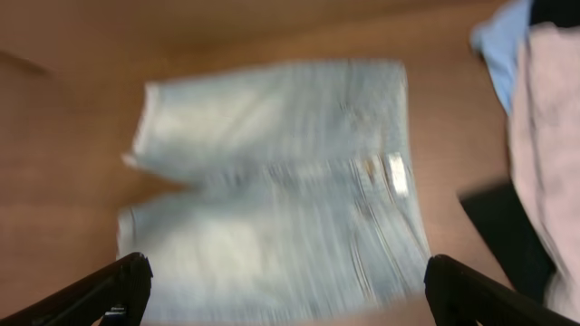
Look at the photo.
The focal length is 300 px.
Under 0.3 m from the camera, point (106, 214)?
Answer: No.
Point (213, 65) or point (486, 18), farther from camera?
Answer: Point (213, 65).
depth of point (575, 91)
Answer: 0.366 m.
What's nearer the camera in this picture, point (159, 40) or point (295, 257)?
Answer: Point (295, 257).
